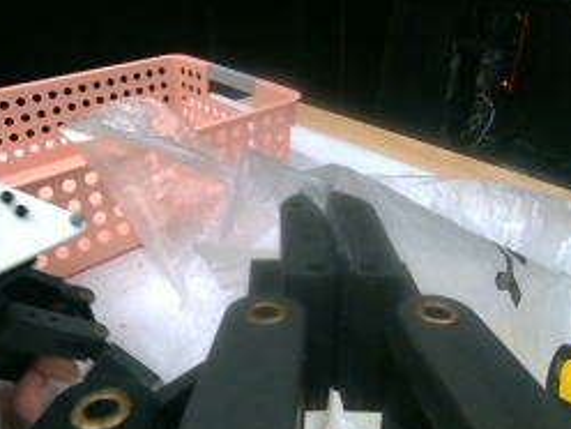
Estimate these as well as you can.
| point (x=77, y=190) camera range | 32.0 centimeters |
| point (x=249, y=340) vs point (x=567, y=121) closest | Point (x=249, y=340) |
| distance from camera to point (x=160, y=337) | 29.8 centimeters |
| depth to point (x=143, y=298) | 33.0 centimeters |
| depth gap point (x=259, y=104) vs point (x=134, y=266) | 9.7 centimeters |
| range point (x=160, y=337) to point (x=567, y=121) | 182.4 centimeters |
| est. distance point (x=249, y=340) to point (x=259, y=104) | 41.0 centimeters |
